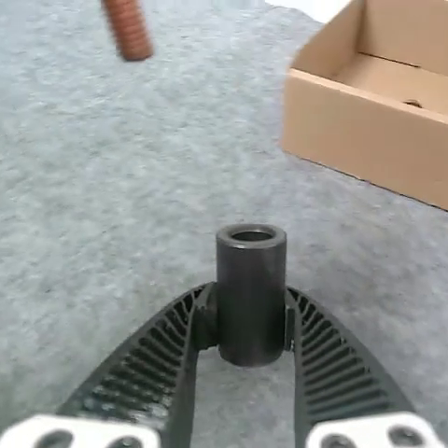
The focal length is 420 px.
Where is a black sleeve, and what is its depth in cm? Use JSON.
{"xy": [251, 294], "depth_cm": 11.9}
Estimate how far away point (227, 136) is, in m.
0.339
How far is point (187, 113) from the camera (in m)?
0.355
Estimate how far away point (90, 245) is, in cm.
26.3
